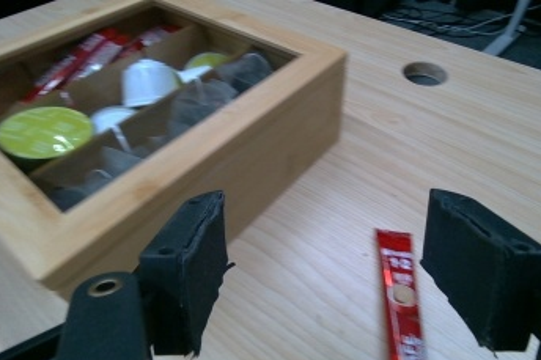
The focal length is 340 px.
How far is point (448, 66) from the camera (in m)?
0.39
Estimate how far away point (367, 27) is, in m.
0.46
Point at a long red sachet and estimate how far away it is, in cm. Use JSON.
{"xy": [395, 241], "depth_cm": 24.0}
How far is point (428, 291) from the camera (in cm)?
22.2
